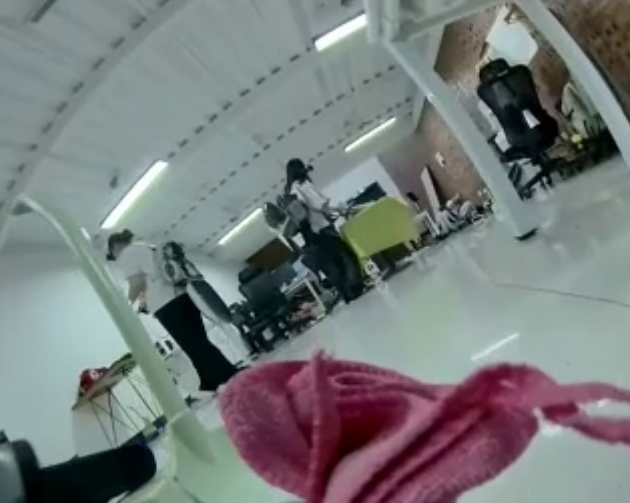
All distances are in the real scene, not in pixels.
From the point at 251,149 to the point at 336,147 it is 2.0 metres.
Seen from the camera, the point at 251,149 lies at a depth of 5.1 metres.
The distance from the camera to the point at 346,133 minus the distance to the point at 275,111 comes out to 1.7 metres.
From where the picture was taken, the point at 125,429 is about 2.6 metres away.
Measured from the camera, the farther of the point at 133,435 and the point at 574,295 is the point at 133,435.
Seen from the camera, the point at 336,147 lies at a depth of 6.5 metres.
